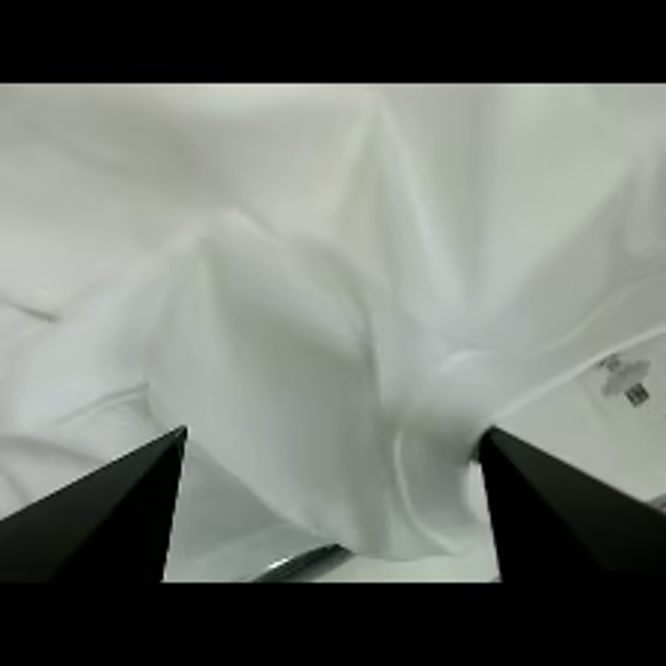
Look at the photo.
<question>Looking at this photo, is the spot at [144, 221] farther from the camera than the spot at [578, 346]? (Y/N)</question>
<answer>N.</answer>
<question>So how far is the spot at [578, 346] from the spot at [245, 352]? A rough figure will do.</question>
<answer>About 18 cm.</answer>
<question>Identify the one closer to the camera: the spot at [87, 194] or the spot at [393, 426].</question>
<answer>The spot at [87, 194].</answer>
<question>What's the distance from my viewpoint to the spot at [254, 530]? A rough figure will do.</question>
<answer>About 35 cm.</answer>
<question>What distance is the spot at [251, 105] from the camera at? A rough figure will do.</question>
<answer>About 27 cm.</answer>
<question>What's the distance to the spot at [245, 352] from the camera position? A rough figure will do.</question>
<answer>About 31 cm.</answer>
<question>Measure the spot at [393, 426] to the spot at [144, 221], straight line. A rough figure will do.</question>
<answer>About 16 cm.</answer>
